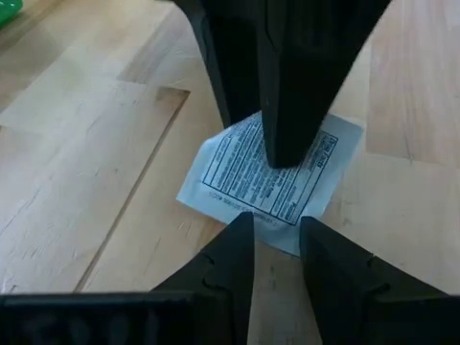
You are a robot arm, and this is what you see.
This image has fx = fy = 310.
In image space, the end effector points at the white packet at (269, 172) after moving up.
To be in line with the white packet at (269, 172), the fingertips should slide 0.3 cm to the left.
